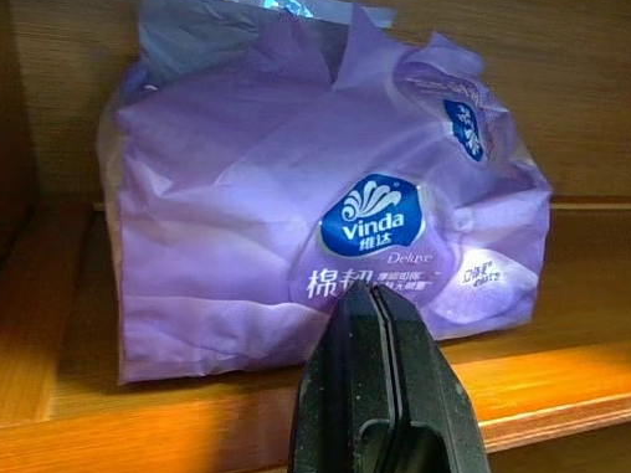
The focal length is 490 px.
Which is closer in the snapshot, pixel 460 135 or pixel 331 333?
pixel 331 333

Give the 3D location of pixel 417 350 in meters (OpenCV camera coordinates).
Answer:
(0.018, 0.020, 0.084)

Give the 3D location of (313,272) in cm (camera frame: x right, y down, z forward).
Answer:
(0.0, 0.8, 11.3)

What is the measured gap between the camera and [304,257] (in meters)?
0.111

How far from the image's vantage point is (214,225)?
10.4 centimetres

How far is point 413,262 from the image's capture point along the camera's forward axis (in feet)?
0.414

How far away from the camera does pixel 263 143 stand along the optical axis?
11.2 cm

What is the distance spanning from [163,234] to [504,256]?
0.097 metres

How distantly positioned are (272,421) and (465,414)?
0.160 ft

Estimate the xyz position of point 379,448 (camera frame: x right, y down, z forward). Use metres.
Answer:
(0.010, 0.032, 0.071)

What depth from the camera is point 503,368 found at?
0.467 ft

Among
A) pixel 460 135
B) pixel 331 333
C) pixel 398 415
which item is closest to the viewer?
pixel 398 415

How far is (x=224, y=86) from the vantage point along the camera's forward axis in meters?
0.125

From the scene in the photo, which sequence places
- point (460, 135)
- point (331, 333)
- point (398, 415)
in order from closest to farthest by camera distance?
point (398, 415) → point (331, 333) → point (460, 135)

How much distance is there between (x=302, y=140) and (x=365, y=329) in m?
0.049

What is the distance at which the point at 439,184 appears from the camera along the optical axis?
12.9 cm

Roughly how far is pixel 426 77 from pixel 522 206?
5.3 centimetres

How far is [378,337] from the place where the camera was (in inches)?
3.47

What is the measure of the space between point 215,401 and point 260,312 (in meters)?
0.024

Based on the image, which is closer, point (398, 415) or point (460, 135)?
point (398, 415)

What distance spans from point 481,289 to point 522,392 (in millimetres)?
31

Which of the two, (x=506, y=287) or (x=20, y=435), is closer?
(x=20, y=435)

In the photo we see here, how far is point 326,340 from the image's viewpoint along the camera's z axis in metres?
0.098
